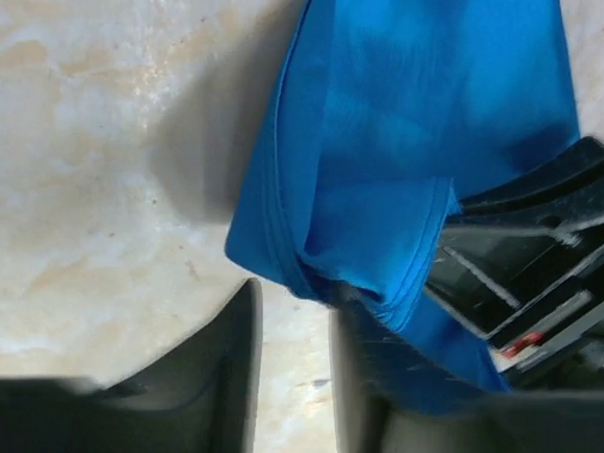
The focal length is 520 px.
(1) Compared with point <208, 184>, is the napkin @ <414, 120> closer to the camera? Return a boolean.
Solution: false
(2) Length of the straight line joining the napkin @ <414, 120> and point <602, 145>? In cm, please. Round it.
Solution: roughly 9 centimetres
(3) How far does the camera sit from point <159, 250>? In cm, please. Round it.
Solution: Depth: 19 centimetres.
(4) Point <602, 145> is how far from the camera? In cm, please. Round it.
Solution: It's about 24 centimetres away.
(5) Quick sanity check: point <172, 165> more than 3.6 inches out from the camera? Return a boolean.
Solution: true
